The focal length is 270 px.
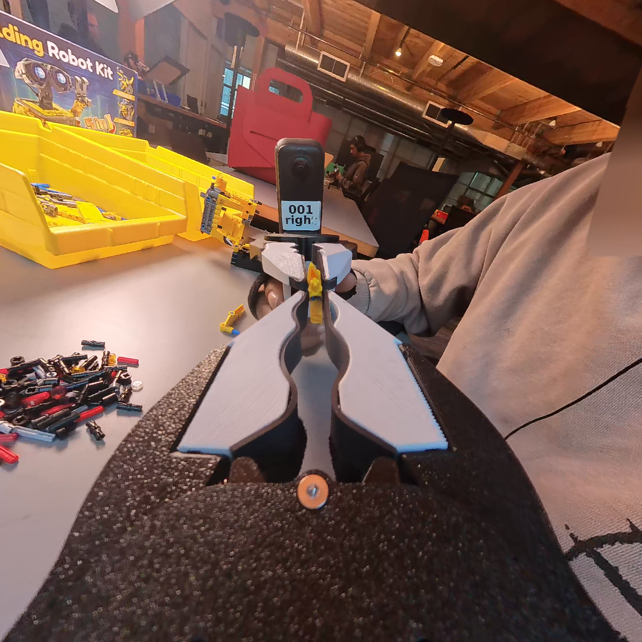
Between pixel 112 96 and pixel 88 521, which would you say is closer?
pixel 88 521

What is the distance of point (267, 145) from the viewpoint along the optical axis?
941 millimetres

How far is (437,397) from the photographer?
77mm

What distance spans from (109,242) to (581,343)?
0.480 metres

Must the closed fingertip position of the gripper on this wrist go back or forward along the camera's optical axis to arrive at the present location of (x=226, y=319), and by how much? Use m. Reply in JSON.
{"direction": "forward", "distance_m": 0.186}

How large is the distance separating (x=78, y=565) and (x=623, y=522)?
22.8 centimetres

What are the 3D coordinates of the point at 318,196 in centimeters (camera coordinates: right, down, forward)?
(-0.2, -12.2, 26.5)

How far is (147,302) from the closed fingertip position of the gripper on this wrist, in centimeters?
26.1

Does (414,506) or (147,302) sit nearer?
(414,506)

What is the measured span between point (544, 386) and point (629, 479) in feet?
0.216

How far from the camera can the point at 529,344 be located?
0.719ft

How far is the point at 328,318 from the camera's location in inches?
4.75

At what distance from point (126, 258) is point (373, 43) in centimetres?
677.0

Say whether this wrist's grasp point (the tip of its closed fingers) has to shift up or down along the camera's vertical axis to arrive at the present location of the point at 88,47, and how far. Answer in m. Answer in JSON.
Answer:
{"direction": "up", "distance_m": 0.476}

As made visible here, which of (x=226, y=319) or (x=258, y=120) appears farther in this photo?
(x=258, y=120)

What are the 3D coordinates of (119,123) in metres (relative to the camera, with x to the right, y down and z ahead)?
(-0.420, -0.412, 0.562)

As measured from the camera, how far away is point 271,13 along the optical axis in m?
4.417

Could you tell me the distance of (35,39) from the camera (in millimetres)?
409

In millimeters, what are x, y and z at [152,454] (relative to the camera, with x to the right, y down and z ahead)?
(-39, 31, 62)

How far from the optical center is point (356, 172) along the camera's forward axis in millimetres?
4043

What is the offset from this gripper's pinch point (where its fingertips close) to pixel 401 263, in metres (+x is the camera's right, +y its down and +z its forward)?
(0.126, -0.076, 0.272)

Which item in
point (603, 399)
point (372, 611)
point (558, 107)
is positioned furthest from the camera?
point (558, 107)

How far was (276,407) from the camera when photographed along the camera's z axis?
0.240 ft

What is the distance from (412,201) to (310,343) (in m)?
1.179

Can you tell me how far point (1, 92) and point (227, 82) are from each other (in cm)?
510.2

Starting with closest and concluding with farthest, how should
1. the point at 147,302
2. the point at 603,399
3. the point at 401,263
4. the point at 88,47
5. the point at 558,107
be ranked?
the point at 603,399 → the point at 147,302 → the point at 401,263 → the point at 88,47 → the point at 558,107

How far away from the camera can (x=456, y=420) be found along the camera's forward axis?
70 mm
